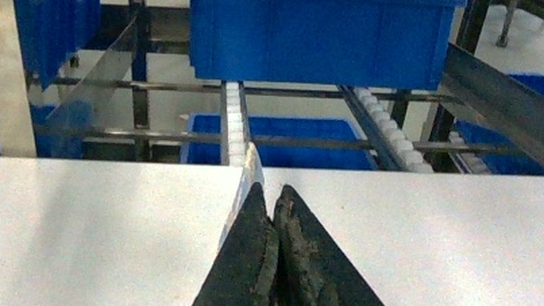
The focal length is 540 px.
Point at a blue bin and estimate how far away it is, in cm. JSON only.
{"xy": [263, 23], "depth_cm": 92.0}
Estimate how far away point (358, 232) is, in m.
0.468
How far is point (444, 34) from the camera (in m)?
0.934
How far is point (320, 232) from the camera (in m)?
0.085
